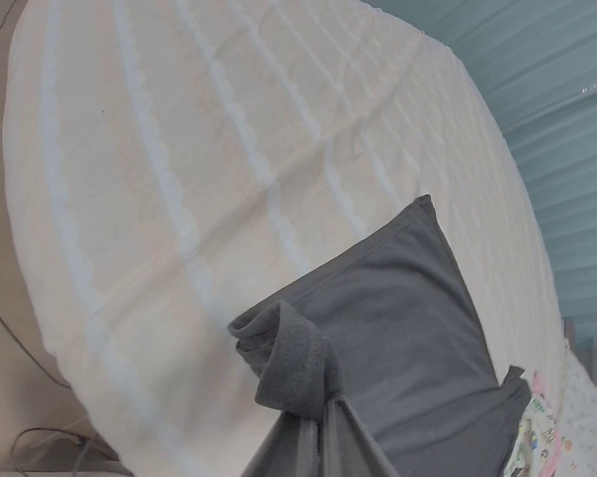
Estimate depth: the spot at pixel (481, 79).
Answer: Roughly 41.2 inches
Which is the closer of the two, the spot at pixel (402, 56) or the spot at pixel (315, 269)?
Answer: The spot at pixel (315, 269)
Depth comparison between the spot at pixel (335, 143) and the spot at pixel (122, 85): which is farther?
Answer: The spot at pixel (335, 143)
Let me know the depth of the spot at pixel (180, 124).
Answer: Roughly 7.3 inches
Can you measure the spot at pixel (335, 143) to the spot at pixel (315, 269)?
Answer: Roughly 5.5 inches
